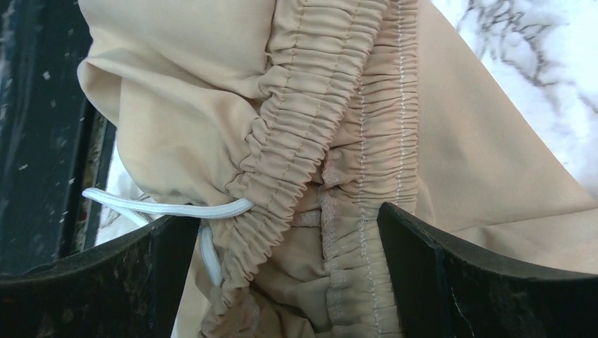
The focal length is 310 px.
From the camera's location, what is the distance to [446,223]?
0.145 metres

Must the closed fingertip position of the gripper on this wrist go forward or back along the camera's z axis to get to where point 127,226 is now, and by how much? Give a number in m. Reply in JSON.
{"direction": "forward", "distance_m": 0.030}

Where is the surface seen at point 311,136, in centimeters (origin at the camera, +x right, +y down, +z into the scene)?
(0.4, -1.3, 11.6)

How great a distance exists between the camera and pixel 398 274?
12.1cm

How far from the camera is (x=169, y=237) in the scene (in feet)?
0.379

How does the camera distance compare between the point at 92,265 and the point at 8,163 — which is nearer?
the point at 92,265

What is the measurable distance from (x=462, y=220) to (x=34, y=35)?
27.2cm

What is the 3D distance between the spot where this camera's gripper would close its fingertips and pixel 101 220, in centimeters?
12.0

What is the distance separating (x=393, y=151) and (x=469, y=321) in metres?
0.076

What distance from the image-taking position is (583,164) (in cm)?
14.1

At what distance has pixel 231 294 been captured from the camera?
124 millimetres

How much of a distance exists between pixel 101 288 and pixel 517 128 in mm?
170

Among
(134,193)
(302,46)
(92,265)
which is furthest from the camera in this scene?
(134,193)

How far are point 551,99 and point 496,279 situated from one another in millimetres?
128

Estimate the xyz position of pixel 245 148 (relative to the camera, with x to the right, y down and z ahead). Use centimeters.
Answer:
(-2.3, -0.9, 12.5)

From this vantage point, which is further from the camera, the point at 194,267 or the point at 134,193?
the point at 134,193

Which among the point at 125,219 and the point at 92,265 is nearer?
the point at 92,265

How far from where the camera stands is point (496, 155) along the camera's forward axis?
0.140 m

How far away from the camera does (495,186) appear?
5.49 inches

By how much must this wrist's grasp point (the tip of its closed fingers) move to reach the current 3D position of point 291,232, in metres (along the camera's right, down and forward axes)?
(0.001, 0.010, -0.004)

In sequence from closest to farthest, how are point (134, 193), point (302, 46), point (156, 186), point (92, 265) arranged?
1. point (92, 265)
2. point (302, 46)
3. point (156, 186)
4. point (134, 193)

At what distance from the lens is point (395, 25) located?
0.128 m

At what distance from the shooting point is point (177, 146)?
135 mm

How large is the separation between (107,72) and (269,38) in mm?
85

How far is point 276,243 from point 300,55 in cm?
7.3

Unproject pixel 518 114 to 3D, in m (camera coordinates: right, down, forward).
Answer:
(0.100, -0.026, 0.139)

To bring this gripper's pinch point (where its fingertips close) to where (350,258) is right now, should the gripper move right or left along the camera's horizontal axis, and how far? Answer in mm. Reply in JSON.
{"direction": "right", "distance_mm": 27}
